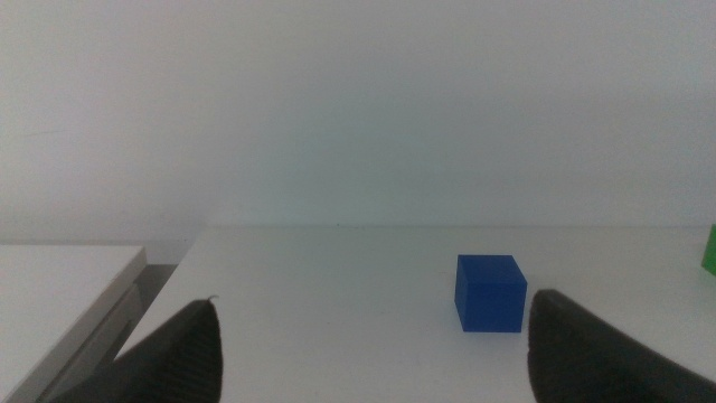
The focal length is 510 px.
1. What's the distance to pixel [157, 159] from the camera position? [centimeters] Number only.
62.2
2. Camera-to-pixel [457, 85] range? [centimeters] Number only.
58.9
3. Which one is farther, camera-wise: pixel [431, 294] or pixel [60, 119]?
pixel [60, 119]
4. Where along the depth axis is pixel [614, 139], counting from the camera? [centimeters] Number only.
61.3
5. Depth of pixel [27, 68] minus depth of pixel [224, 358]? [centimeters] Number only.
16.2
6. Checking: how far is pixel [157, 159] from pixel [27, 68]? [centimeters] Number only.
17.1
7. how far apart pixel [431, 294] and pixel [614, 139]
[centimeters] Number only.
30.9
